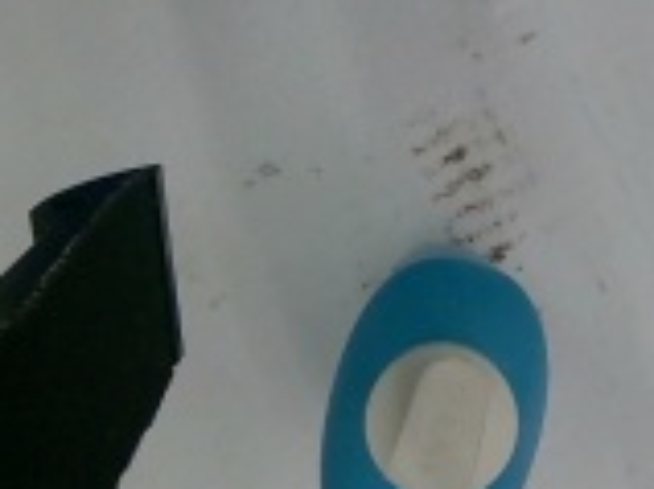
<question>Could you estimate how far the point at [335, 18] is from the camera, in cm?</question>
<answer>38.9 centimeters</answer>
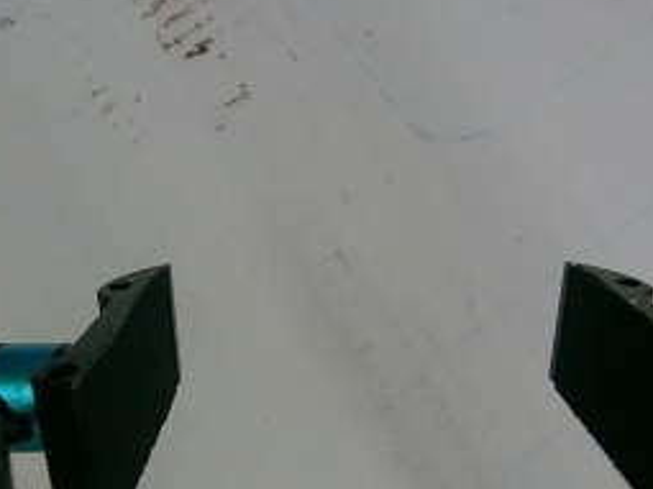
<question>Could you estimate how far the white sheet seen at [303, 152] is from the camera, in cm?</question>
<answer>27.0 centimeters</answer>
